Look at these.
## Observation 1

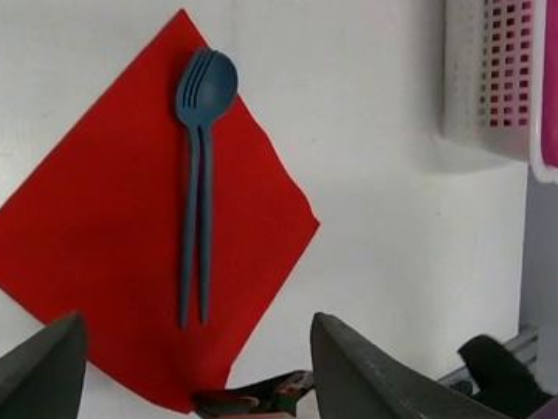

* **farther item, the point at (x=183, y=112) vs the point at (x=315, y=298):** the point at (x=315, y=298)
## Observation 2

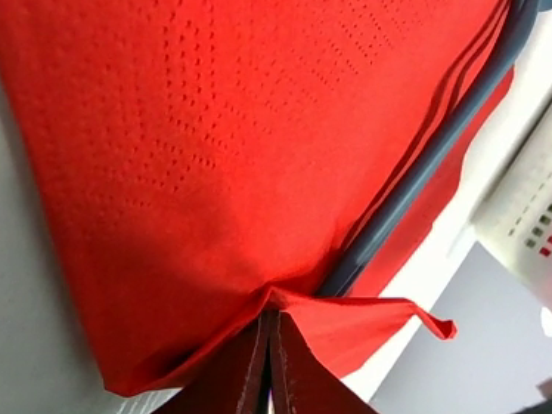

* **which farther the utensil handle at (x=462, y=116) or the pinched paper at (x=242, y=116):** the utensil handle
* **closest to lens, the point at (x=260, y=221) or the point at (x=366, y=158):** the point at (x=260, y=221)
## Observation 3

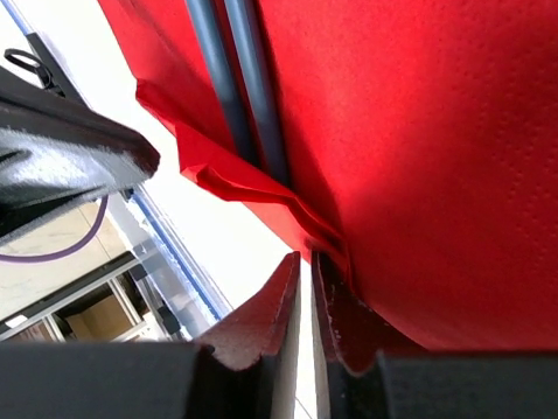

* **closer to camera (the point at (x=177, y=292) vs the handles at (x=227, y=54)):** the handles at (x=227, y=54)
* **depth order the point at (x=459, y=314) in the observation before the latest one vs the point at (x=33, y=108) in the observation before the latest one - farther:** the point at (x=459, y=314) in the observation before the latest one
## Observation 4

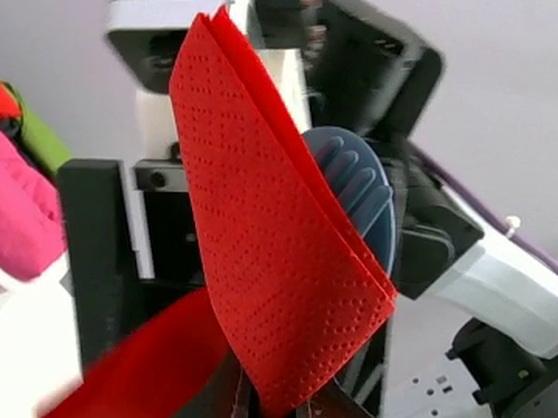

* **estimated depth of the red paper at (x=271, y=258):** 0.097m
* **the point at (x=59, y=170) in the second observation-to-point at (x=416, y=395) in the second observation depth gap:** 0.678m
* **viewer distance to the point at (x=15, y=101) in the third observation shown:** 0.134m
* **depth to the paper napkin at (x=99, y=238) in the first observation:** 0.343m
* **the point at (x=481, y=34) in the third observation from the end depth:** 0.177m
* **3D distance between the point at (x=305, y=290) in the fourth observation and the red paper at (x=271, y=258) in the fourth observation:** 0.008m
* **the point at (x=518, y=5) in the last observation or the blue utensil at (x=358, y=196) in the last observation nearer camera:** the blue utensil at (x=358, y=196) in the last observation
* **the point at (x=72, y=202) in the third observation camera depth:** 0.152m
